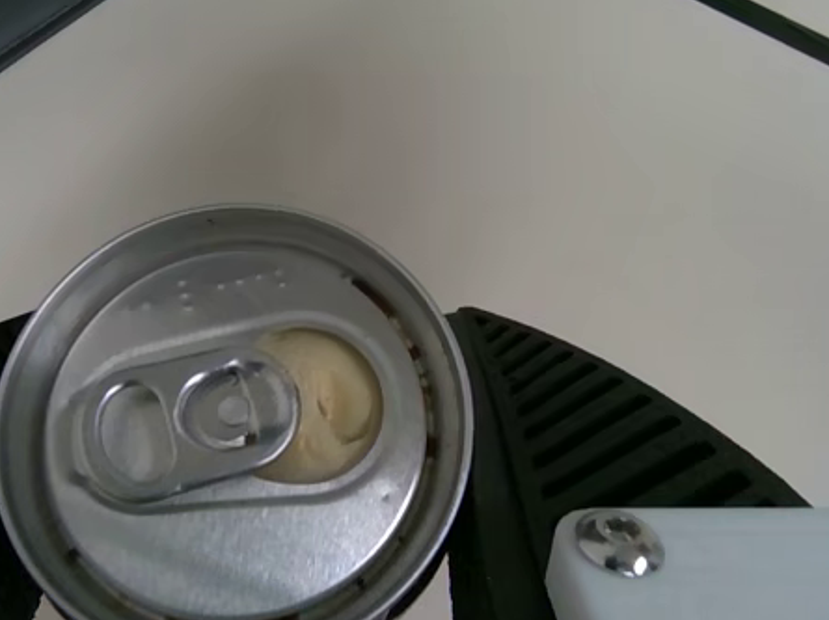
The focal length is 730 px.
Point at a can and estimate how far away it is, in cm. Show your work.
Location: (185, 529)
Endpoints: (42, 308), (420, 576)
Span in the image = √((420 - 42)² + (576 - 308)²) = 463 px
True span ≈ 5.7 cm
Distance from the camera = focal length × true span / span in the image = 730 × 5.7 / 463 = 9.0 cm
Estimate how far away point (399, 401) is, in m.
0.091
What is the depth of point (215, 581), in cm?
8.2
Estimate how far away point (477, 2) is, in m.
0.310
